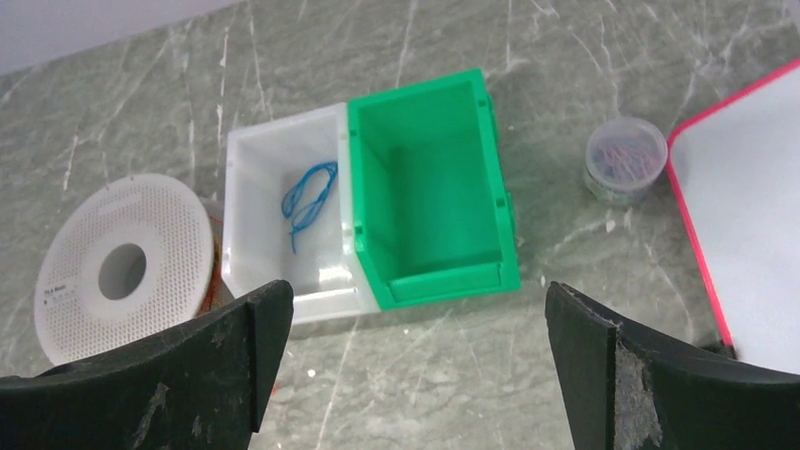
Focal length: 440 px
Q: How far to the side of the end effector does the white spool lie in cm?
A: Left 30.1cm.
Q: how far ahead along the gripper direction is the white bin at pixel (277, 148)
(Unit: cm)
A: 25.9cm.
Q: Test item: indicate whether the white bin at pixel (277, 148) is located left or right of the gripper.
A: Left.
Q: Q: how far are the fingertips from the green bin at pixel (434, 226) in cm?
A: 27.0cm.
Q: How far must the jaws travel forward to reach the level of the white spool in cm?
A: 15.9cm.
